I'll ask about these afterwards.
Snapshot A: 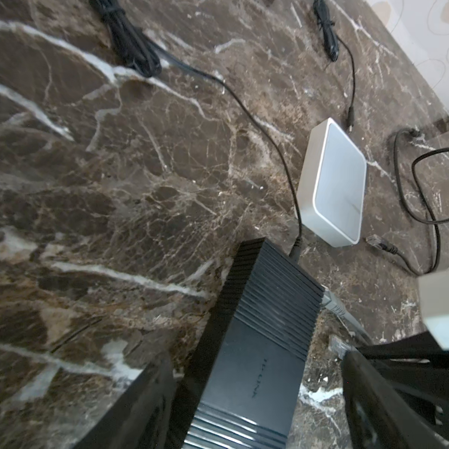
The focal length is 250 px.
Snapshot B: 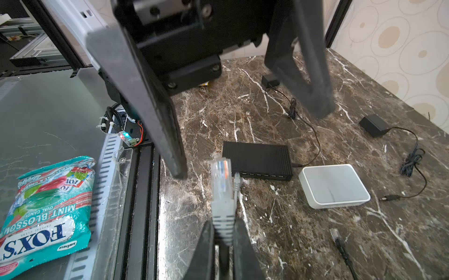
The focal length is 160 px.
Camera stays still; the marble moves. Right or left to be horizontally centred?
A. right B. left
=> B
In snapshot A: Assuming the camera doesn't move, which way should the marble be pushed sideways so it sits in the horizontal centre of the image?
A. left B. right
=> B
